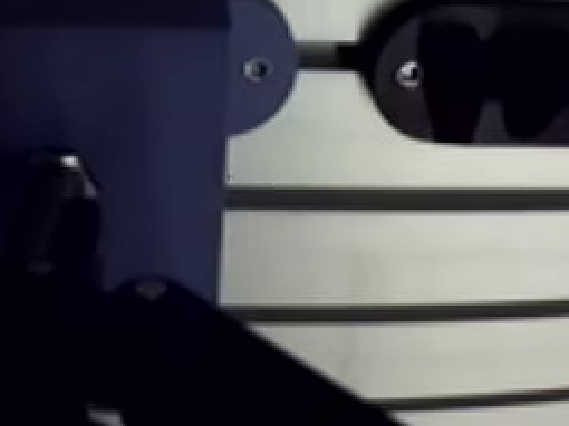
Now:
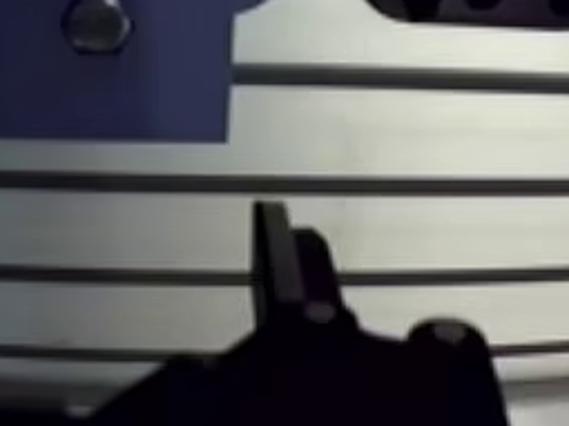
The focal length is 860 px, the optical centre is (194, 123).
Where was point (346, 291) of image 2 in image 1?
hidden
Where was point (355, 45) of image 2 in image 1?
[371, 166]
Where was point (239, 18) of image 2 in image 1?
[234, 141]
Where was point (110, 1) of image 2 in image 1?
[69, 161]
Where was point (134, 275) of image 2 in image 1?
hidden
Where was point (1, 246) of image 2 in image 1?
out of view
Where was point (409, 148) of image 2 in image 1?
[429, 274]
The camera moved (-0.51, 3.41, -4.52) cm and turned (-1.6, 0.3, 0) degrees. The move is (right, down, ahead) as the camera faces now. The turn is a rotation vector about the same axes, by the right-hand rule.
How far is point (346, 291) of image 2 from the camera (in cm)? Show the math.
In image 1: hidden, so can't triangulate
Depth ~ 37.1 cm
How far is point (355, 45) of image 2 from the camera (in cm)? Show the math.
In image 1: (371, 166)
Lens distortion: small
Without the rotation = (371, 166) rotated by (1.6, -0.3, 0) degrees = (366, 142)
Disparity in y = 142 - 45 = 97 px
Pixels from centre = 142 - 123 = 19 px
Depth = (focal length * move down - pixels from centre * move ahead) / disparity = (860 * 3.41 - 19 * (-4.52)) / 97 = (2932.6 - (-85.88)) / 97 = 3018.48 / 97 = 31.1 cm
